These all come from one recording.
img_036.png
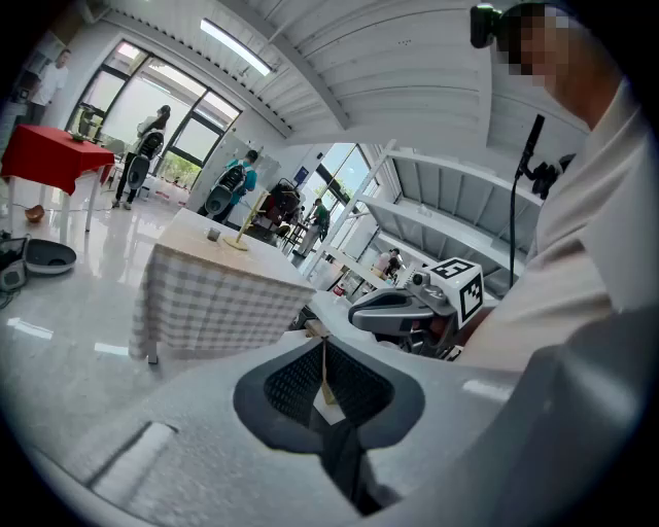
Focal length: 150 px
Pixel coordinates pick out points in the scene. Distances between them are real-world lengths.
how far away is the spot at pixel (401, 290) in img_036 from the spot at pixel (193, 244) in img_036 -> 722 millimeters.
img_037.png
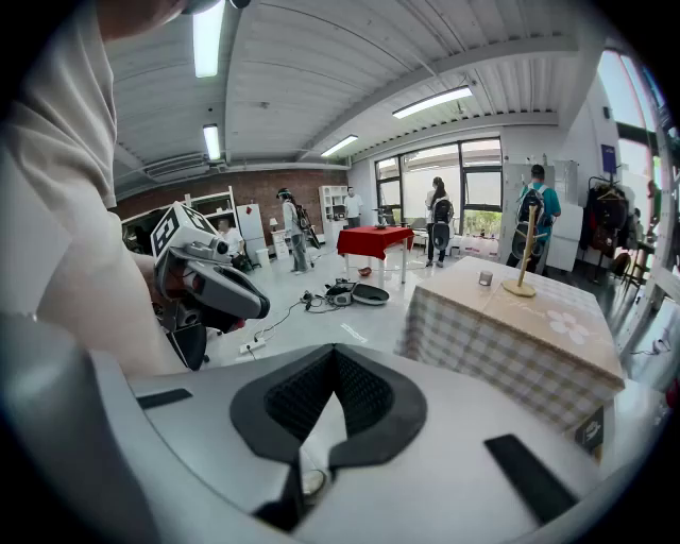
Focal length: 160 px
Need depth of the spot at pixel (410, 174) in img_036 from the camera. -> 1065 millimeters.
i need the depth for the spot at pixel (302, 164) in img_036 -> 3856 millimeters.
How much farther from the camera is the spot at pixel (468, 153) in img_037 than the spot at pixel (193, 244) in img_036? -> 2029 millimeters.
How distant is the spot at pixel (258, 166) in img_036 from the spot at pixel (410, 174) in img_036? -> 3223 millimeters.
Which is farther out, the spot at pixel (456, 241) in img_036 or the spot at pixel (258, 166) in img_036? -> The spot at pixel (258, 166) in img_036.
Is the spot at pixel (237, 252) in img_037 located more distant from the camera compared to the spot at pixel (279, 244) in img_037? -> No.
